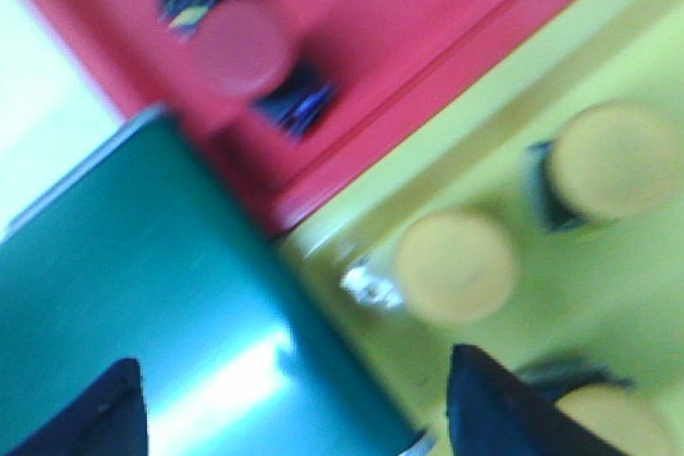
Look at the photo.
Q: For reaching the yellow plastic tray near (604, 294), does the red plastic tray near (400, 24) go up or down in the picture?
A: down
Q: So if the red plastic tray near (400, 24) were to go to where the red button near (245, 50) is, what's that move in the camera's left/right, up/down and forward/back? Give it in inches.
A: 2.6 to the left, 1.2 down, 2.6 back
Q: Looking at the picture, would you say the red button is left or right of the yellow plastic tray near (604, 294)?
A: left
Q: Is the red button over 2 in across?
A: No
